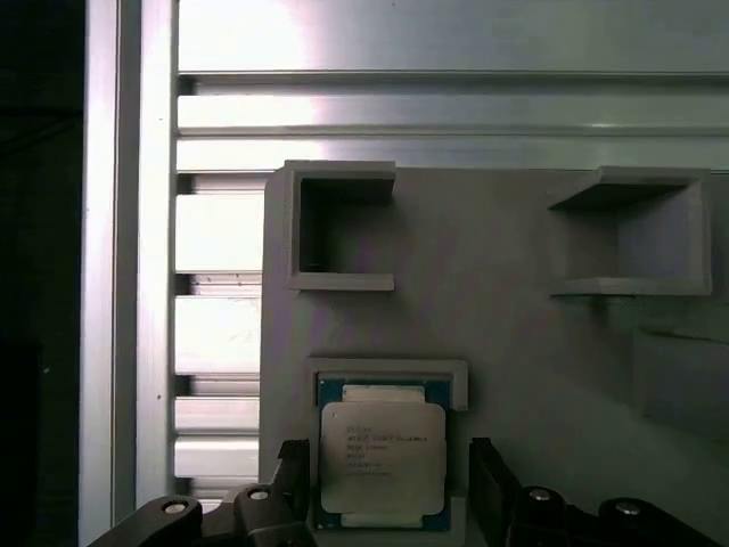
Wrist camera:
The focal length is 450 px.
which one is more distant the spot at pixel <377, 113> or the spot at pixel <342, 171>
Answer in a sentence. From the camera's viewpoint, the farther of the spot at pixel <377, 113> and the spot at pixel <342, 171> is the spot at pixel <377, 113>.
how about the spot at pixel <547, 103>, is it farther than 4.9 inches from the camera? yes
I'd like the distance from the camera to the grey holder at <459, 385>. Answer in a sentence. The camera depth at the grey holder at <459, 385> is 6.2 inches.
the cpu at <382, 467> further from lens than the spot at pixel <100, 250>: no
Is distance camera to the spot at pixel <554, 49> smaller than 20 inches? yes
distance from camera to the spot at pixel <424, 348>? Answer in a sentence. The spot at pixel <424, 348> is at a depth of 6.7 inches.
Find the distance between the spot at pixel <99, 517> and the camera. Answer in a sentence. The distance from the camera to the spot at pixel <99, 517> is 6.9 inches.
